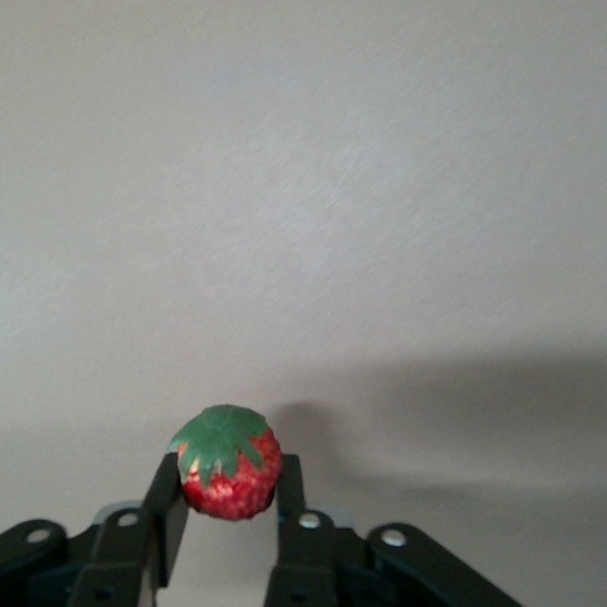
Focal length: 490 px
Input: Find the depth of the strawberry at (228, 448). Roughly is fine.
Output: About 5 in.
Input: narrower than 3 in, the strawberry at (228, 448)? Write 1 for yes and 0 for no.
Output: 1
